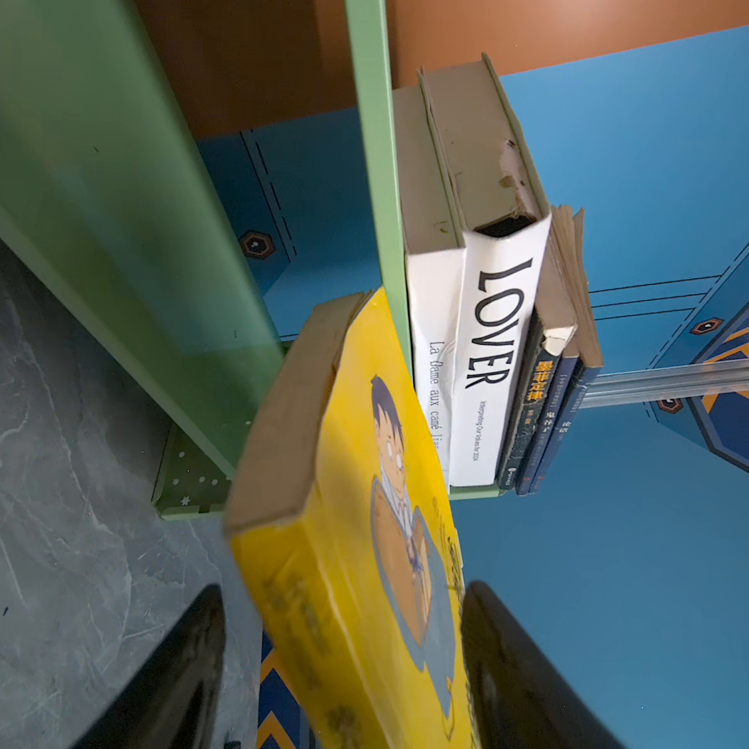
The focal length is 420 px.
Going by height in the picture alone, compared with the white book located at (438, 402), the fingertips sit lower.
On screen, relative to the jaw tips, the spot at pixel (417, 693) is lower.
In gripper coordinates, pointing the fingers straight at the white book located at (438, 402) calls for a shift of 6.2 cm right and 5.3 cm down.
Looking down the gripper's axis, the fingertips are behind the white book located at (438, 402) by 17.1 cm.
